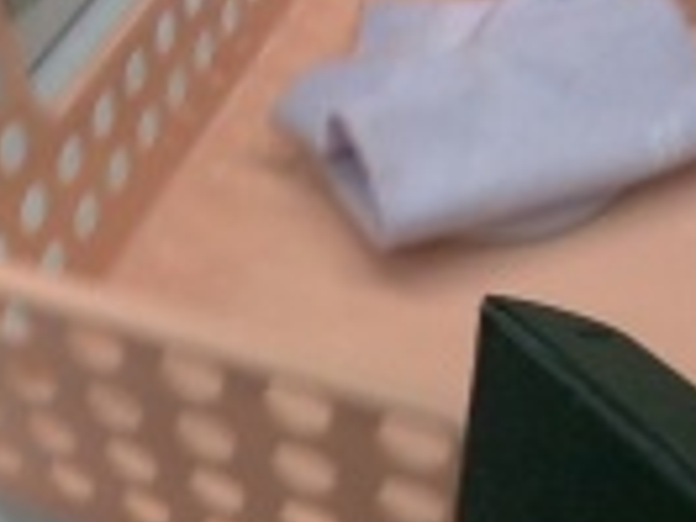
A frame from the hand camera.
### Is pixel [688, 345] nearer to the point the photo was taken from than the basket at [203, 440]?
no

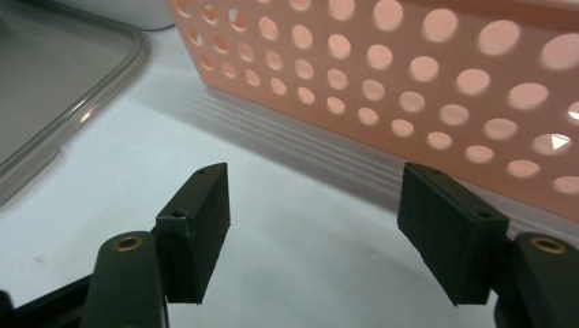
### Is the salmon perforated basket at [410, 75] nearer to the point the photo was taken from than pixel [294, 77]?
yes

